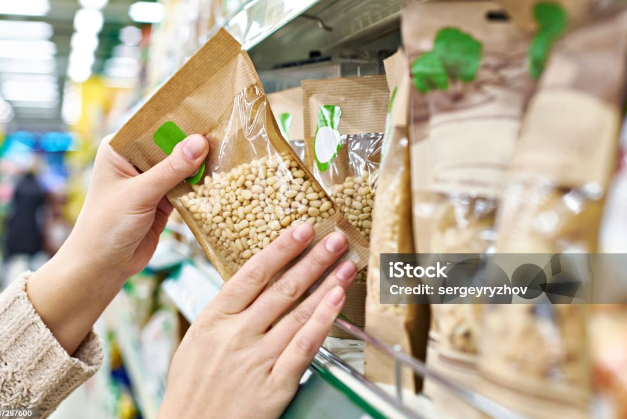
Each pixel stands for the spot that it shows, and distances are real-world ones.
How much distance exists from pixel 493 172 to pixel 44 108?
17184 millimetres

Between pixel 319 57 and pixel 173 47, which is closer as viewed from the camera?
pixel 319 57

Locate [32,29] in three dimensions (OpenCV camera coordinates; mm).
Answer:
(-3883, -2481, 7350)

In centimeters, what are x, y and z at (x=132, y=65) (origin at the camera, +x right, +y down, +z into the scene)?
(-314, -249, 921)

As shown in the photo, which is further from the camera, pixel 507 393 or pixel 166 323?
pixel 166 323

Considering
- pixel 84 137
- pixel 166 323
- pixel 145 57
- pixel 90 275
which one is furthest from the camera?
pixel 84 137

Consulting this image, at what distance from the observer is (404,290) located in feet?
1.87

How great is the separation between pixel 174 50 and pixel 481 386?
1.74 meters

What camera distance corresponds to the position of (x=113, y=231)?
99 centimetres

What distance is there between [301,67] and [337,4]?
19 cm

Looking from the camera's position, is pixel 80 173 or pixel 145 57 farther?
pixel 80 173

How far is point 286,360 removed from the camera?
0.65m

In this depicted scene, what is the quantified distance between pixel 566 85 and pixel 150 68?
2489 millimetres

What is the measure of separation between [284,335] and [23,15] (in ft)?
24.4

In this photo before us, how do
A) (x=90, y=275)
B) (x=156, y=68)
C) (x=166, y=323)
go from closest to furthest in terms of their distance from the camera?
(x=90, y=275) < (x=166, y=323) < (x=156, y=68)

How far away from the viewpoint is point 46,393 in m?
1.13

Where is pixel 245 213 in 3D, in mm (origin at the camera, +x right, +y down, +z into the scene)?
(-97, 6, 763)

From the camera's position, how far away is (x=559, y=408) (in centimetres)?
39

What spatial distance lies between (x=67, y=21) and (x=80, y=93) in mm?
3700

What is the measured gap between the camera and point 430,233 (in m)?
0.52

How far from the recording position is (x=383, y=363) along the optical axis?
1.92 ft

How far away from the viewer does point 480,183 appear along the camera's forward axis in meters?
0.47

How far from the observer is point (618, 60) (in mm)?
368
